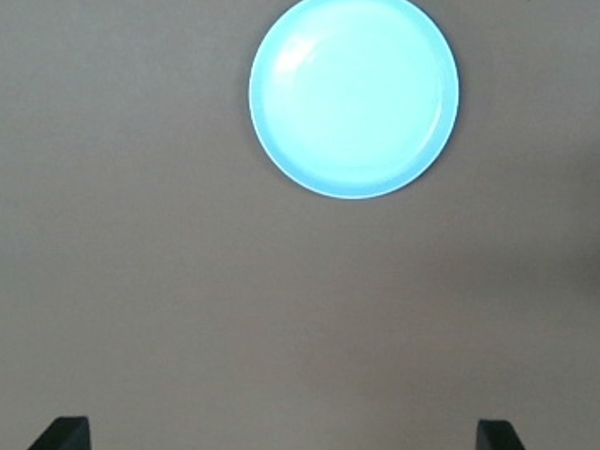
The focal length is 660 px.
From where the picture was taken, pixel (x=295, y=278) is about 634 millimetres away.
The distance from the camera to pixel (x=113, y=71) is 614 millimetres.
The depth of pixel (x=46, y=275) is 663 millimetres.
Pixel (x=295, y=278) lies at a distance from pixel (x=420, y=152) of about 170 millimetres.
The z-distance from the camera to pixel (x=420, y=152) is 587 millimetres.
